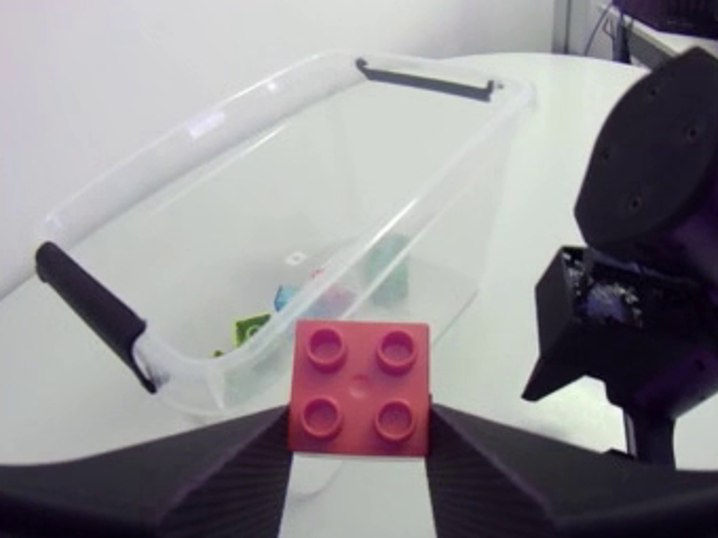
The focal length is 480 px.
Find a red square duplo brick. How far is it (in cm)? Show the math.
Pixel: (360, 385)
Edges: (290, 386), (428, 390)
Apparent span = sqrt((428 - 290)^2 + (390 - 386)^2) = 138 px
True span: about 3.0 cm
Depth = focal length * true span / apparent span = 480 * 3.0 / 138 = 10.4 cm
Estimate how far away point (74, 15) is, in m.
0.40
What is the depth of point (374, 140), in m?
0.39
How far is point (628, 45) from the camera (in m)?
1.12
